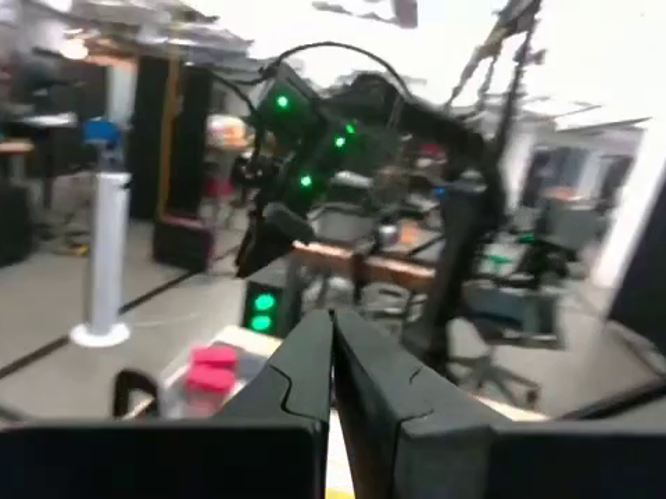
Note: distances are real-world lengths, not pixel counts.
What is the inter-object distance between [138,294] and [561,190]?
3.77 meters

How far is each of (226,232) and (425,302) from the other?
427.6cm

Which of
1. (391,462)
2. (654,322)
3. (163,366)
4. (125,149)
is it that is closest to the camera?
(391,462)

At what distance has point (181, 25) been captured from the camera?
4127 millimetres

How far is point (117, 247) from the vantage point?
2.25 m

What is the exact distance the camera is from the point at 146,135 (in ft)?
12.22

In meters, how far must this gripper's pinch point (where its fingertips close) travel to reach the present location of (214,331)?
2.78

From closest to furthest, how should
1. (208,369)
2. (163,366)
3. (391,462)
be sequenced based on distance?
(391,462)
(208,369)
(163,366)

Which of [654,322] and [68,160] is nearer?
[654,322]

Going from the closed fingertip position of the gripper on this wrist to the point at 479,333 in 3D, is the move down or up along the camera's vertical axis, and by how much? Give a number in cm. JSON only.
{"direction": "down", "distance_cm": 41.6}

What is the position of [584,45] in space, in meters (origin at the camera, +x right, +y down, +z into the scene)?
(2.129, -1.741, 4.010)

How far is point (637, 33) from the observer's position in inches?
153.49

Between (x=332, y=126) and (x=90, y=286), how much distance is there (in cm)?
224.4

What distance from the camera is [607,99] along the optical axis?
4066 mm

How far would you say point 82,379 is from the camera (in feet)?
6.57

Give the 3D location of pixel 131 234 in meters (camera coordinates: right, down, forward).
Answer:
(-1.975, -0.143, 4.229)

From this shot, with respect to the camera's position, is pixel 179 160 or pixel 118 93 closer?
pixel 179 160

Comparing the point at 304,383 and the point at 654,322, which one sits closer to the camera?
the point at 304,383

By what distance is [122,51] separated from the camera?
13.399 feet

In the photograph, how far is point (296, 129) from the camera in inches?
19.36

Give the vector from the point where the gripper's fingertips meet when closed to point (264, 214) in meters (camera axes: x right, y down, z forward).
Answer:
(-0.072, -0.057, 0.355)

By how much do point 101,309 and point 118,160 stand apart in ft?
7.11

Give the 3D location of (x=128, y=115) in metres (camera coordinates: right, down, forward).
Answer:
(-1.820, -1.191, 3.842)

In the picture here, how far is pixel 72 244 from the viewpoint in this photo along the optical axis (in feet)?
11.98

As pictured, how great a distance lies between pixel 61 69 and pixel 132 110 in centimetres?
76.2

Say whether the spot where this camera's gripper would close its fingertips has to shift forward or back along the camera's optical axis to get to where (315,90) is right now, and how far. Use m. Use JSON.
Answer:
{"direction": "forward", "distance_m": 0.398}

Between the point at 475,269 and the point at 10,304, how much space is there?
2.85 m
